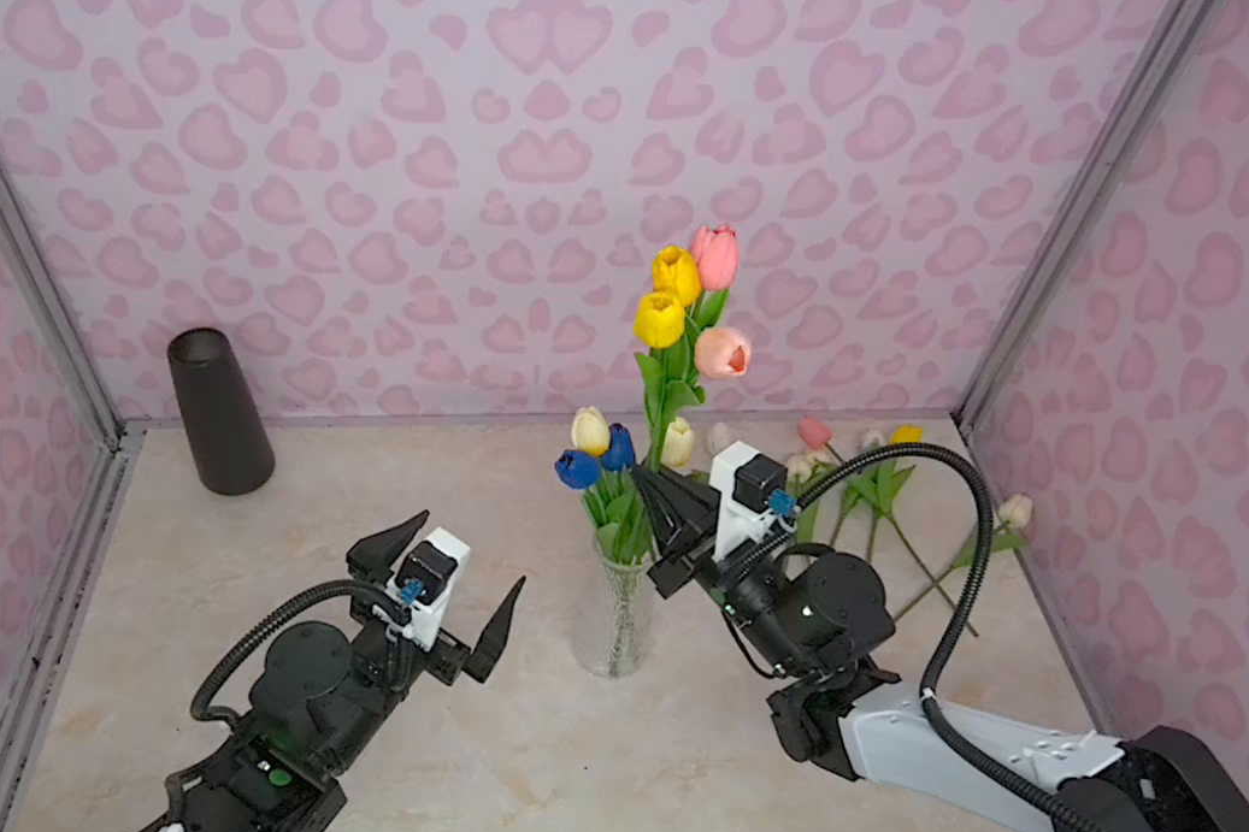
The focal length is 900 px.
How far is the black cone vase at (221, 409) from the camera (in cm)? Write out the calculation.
True size ≈ 22.6 cm
Edges: (197, 324), (245, 494)
Apparent size = √((245 - 197)² + (494 - 324)²) = 177 px
Distance from the camera = focal length · true size / apparent size = 900 · 22.6 / 177 = 114.9 cm
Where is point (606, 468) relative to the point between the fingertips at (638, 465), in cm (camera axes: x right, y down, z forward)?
-1.9, 0.1, 6.6
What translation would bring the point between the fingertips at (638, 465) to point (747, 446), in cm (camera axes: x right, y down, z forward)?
6.5, -1.1, -9.7
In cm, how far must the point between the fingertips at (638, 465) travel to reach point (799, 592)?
18.5
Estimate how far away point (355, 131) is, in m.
0.960
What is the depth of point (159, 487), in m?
1.161
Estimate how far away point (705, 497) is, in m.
0.726
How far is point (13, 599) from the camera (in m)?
1.046
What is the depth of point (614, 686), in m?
0.980
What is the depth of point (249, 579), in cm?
106.3
